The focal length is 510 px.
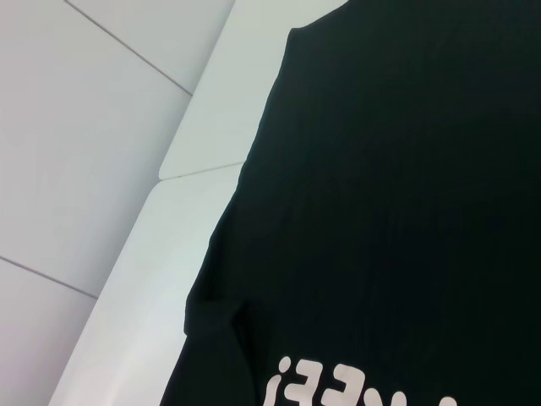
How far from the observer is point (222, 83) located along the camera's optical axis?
83.6cm

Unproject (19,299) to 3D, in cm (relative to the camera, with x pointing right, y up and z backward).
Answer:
(-38.2, -14.1, -77.3)

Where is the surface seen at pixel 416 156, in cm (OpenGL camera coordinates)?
(11.8, 4.0, -43.2)

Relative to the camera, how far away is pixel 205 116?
0.821 meters

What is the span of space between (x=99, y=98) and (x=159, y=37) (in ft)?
0.510

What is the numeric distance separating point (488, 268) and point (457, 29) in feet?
0.805

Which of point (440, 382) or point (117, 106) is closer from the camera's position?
point (440, 382)

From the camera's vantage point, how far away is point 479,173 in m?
0.378

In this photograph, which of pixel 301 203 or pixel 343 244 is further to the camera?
pixel 301 203

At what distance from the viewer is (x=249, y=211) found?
0.579 meters

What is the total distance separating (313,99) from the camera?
0.597 metres

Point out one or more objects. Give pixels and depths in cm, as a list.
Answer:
- shirt [406,170]: 43.3 cm
- lettering [356,391]: 36.6 cm

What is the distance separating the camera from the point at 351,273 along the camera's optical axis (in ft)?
1.389

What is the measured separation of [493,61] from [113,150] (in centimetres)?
61.5

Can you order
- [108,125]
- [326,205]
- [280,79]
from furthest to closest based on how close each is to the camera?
1. [108,125]
2. [280,79]
3. [326,205]

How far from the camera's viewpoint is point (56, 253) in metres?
0.801

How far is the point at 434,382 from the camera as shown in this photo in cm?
32.7

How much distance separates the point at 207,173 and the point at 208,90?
0.209m
